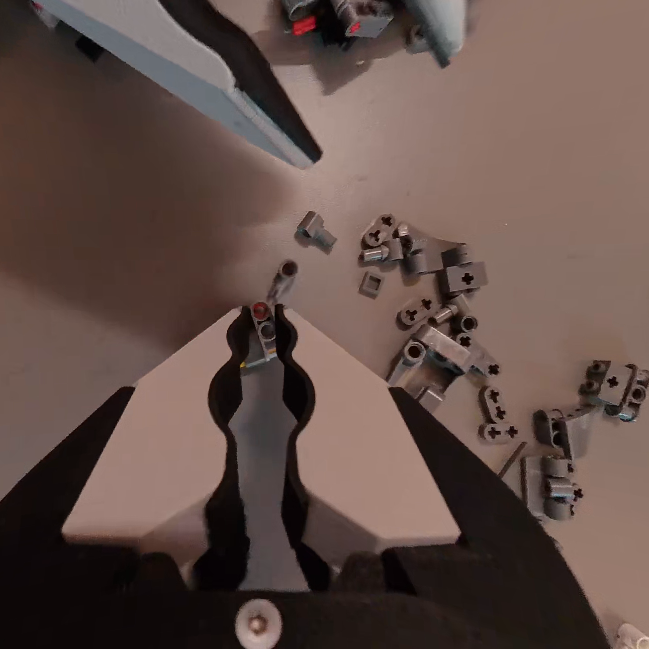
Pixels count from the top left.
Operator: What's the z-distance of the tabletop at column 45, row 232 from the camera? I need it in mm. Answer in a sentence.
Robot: The distance between the lens and the tabletop at column 45, row 232 is 141 millimetres.
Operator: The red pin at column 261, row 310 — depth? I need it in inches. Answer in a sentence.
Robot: The red pin at column 261, row 310 lies at roughly 6.1 inches from the camera.
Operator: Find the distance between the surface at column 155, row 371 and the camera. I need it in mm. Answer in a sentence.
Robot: The range from the camera to the surface at column 155, row 371 is 93 millimetres.
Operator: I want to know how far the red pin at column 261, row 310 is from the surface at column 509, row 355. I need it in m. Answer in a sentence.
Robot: The vector from the red pin at column 261, row 310 to the surface at column 509, row 355 has a length of 0.105 metres.
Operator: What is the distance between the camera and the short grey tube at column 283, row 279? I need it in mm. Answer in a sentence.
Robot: Seen from the camera, the short grey tube at column 283, row 279 lies at a depth of 156 millimetres.
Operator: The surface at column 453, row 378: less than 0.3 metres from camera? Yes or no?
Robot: Yes
